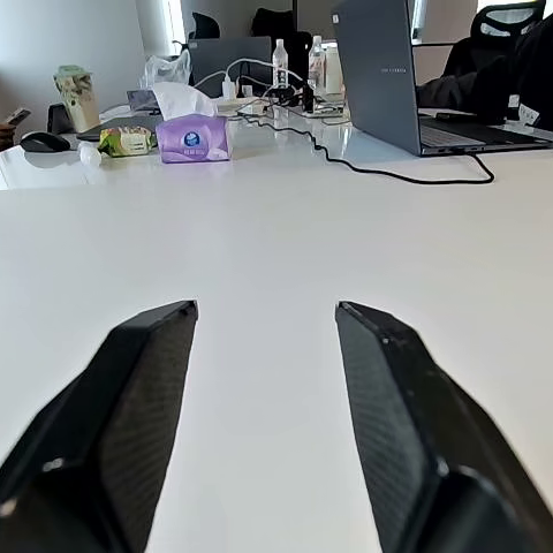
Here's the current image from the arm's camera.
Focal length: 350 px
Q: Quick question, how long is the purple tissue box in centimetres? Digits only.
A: 11.5
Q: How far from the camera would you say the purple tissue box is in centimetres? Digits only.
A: 58.6
